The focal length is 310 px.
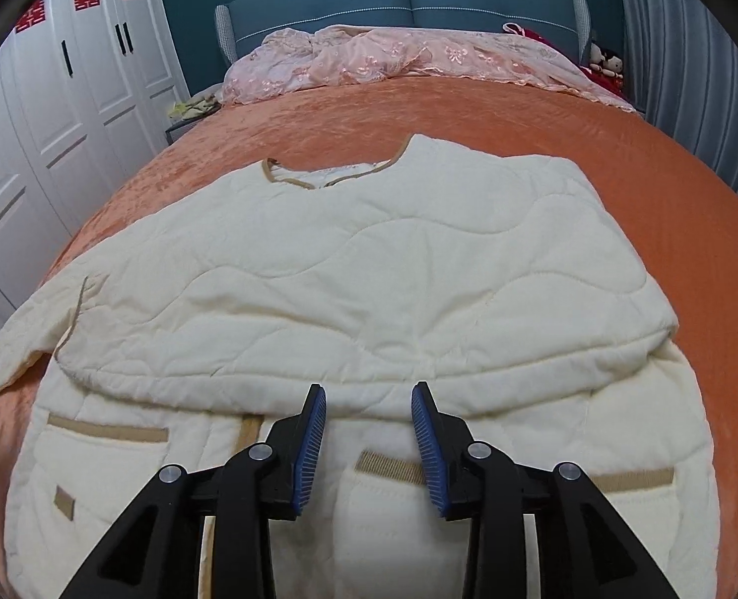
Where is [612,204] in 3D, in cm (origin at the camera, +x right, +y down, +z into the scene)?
(28.0, -11.6, 26.0)

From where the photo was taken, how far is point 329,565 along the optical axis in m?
0.086

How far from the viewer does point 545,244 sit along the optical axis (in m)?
0.166

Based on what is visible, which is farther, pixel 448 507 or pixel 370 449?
pixel 370 449

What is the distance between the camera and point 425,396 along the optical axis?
4.27 inches

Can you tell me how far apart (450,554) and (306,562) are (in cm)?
5.7

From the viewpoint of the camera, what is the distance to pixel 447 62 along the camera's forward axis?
85.8 centimetres

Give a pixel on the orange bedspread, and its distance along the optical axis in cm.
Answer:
(589,149), 38.0 cm

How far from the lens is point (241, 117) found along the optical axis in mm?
776

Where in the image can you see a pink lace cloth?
[416, 59]

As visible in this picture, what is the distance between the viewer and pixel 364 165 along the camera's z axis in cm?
31.4

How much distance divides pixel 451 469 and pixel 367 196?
220 mm

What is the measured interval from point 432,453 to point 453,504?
0.069 ft

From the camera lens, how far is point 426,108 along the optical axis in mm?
529

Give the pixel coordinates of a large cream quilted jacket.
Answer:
(366,281)

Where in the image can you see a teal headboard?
(416, 9)

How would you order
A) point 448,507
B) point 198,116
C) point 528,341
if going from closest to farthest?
point 448,507 < point 528,341 < point 198,116

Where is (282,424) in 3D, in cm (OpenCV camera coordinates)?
(-2.9, 4.1, 9.3)

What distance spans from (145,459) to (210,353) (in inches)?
3.09

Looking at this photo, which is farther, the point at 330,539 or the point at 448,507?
the point at 330,539

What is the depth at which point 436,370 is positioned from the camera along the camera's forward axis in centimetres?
13.7
